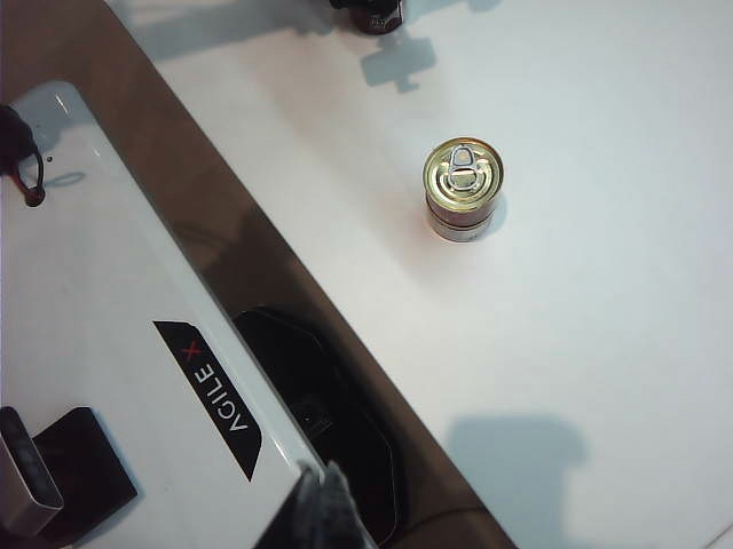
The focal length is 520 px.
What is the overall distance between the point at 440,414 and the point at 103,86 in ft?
4.653

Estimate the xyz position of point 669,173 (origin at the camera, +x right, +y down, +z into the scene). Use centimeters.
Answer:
(23.2, -7.8, 40.9)

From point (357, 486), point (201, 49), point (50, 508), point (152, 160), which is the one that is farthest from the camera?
point (152, 160)

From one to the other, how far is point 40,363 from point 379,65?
1.256ft

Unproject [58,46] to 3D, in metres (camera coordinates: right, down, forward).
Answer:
(-0.876, -0.633, 1.455)

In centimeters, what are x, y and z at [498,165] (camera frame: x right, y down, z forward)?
(8.5, -7.3, 35.1)

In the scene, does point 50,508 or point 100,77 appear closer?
point 50,508

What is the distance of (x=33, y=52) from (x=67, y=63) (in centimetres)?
12.1

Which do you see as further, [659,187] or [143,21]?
[143,21]

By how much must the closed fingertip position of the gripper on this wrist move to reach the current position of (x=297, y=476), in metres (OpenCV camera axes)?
(-0.048, 0.116, 0.297)

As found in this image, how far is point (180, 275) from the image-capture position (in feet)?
1.444

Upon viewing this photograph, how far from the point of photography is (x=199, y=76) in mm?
480

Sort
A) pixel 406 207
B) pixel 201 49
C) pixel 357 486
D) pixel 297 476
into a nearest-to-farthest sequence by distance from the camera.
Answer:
1. pixel 297 476
2. pixel 406 207
3. pixel 201 49
4. pixel 357 486

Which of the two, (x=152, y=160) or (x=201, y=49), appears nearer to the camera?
(x=201, y=49)

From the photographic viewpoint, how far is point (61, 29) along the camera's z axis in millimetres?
1467

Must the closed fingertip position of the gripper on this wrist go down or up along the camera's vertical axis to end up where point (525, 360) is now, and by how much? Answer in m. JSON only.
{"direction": "down", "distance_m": 0.029}

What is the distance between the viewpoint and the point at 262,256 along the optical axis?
49.22 inches

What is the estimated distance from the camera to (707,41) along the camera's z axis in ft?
1.412

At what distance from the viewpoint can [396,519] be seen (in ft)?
3.194

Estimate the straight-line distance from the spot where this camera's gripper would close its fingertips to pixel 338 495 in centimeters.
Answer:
1.2

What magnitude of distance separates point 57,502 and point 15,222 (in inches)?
10.20

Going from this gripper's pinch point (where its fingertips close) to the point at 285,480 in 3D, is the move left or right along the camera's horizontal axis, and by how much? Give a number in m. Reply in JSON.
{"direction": "left", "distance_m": 0.056}

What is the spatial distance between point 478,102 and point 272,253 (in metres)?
0.877

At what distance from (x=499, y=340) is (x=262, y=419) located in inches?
7.57

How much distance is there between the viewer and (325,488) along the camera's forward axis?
0.290 ft

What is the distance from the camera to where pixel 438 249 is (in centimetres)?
41.7

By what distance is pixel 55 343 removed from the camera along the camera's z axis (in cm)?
43.6
